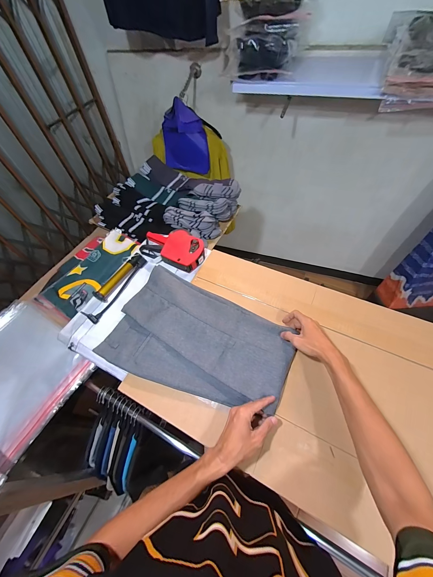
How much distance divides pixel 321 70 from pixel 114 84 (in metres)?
1.207

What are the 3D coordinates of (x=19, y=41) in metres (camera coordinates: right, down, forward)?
(-0.994, -1.249, 1.203)

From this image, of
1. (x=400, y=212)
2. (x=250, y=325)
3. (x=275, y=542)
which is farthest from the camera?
(x=400, y=212)

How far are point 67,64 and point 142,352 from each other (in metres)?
1.824

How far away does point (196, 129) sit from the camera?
121.0 centimetres

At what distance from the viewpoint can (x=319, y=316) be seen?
2.189 feet

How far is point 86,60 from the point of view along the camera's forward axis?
143.1cm

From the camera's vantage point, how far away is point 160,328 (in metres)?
0.650

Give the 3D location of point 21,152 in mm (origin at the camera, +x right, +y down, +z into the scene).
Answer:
(-1162, -811, 1419)

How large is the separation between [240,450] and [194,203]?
0.883 m

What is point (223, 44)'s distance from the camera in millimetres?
1172

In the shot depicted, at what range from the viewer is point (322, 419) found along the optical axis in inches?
20.56

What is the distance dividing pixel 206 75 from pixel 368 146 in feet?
3.142

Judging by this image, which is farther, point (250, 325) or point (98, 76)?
point (98, 76)

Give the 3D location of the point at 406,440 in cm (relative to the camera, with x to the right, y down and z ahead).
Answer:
(40.2, 32.2, 50.4)

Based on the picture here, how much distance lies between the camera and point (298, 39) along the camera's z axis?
1.035m

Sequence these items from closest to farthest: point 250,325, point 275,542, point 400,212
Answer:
1. point 275,542
2. point 250,325
3. point 400,212

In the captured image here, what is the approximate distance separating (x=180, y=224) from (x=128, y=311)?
457 mm

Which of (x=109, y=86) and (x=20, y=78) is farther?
(x=109, y=86)

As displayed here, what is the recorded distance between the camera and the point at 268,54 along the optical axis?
3.028ft

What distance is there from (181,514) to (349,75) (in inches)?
62.20

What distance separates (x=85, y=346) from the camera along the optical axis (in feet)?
2.176

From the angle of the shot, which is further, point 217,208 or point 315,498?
point 217,208
